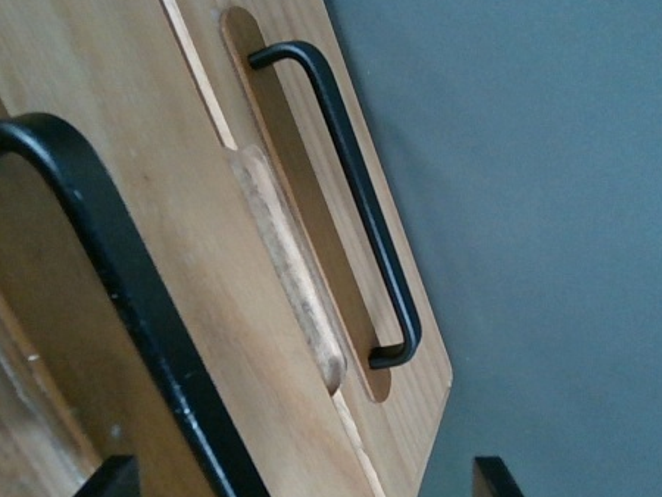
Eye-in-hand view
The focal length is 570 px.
shallower of point (399,271) and point (505,5):
point (399,271)
camera range gap point (596,137) over point (241,475):
0.185 m
sensor-to-point (94,399) distance:
0.153 m
sensor-to-point (25,460) distance:
0.139 m
range to point (449,78):
0.358 m
